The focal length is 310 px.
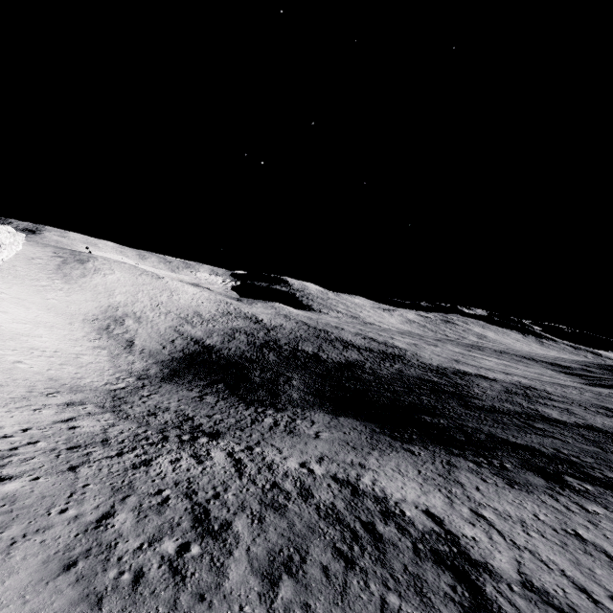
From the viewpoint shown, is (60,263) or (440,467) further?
(60,263)

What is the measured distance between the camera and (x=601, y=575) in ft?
38.8

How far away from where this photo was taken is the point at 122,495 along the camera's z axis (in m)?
13.5

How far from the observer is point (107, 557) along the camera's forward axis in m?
9.55

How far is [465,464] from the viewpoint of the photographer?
23094mm

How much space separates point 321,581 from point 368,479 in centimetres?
1001

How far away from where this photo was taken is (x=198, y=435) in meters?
25.1

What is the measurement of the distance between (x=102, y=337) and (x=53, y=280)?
2244cm

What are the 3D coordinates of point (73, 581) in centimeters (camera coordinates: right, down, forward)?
(-643, 759, 845)

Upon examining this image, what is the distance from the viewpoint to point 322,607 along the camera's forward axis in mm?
8836

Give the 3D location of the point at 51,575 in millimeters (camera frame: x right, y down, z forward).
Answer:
(-7124, 7499, 8555)

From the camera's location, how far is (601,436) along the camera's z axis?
3170 cm

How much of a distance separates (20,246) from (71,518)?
76.7 m

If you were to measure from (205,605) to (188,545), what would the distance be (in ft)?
9.22

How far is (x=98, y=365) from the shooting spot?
151 ft

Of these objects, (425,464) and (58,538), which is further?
(425,464)

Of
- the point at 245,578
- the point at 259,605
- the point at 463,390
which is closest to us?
the point at 259,605

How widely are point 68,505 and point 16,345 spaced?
3948cm

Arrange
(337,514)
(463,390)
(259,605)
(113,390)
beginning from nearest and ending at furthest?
(259,605), (337,514), (113,390), (463,390)

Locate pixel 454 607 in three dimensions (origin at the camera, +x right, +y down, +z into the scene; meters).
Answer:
(4.56, 9.28, 9.44)

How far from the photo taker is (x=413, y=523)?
1427cm

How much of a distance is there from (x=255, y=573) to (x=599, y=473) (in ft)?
87.7
